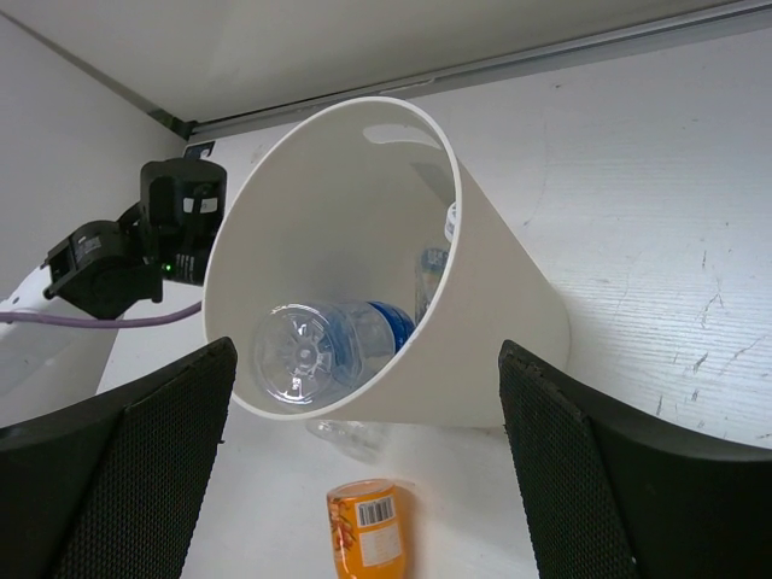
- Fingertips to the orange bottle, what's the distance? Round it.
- The gap is 12 inches.
